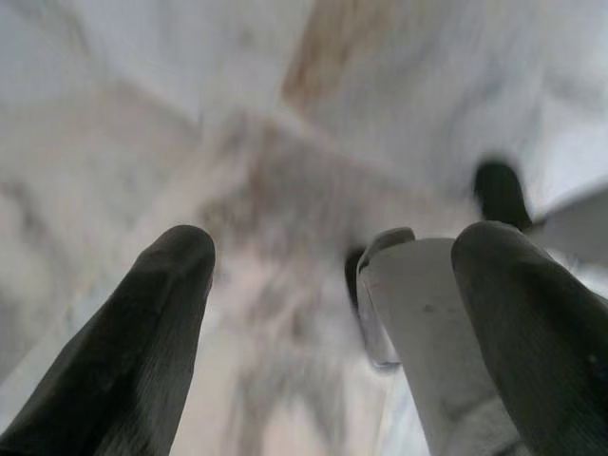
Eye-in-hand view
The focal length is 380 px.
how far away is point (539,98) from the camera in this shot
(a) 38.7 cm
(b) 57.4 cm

b

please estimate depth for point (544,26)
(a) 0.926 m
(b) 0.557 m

b

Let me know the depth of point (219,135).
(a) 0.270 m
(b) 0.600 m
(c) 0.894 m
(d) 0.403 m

b

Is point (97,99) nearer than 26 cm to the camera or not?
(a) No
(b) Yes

a

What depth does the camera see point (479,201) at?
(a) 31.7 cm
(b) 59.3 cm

b

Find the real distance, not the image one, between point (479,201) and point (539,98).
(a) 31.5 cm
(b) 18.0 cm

b

